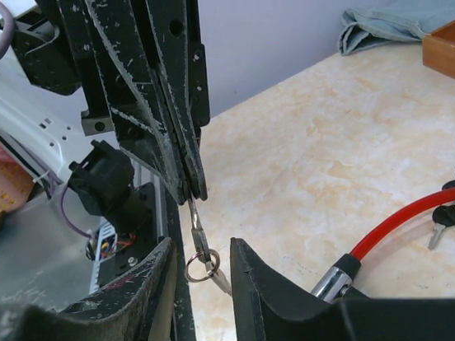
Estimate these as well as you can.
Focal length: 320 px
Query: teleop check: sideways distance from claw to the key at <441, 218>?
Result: Right 9.3 in
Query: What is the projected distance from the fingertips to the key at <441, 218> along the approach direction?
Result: 4.4 in
